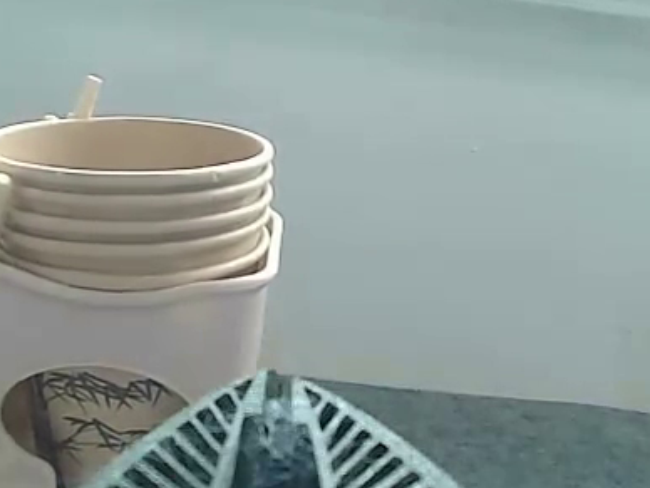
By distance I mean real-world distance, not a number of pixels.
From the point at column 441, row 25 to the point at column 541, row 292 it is 0.172 m.
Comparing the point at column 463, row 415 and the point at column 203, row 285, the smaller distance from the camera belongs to the point at column 203, row 285.
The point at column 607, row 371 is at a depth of 0.480 m.
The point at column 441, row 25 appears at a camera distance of 0.421 m.
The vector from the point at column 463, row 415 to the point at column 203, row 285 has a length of 0.317 m.
